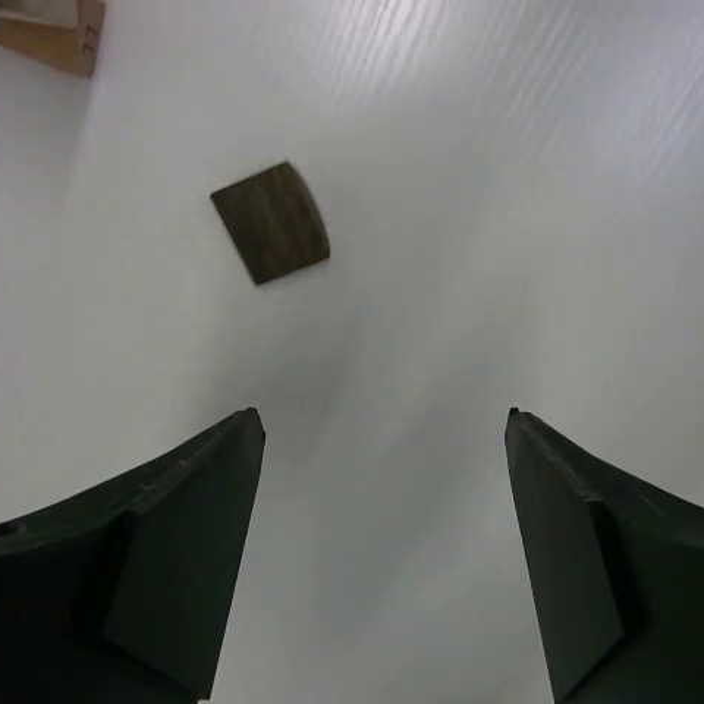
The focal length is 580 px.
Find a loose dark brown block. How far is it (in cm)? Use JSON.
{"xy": [272, 220], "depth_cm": 19.6}
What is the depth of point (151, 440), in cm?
24.6
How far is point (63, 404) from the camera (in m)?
0.238
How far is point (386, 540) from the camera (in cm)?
27.0
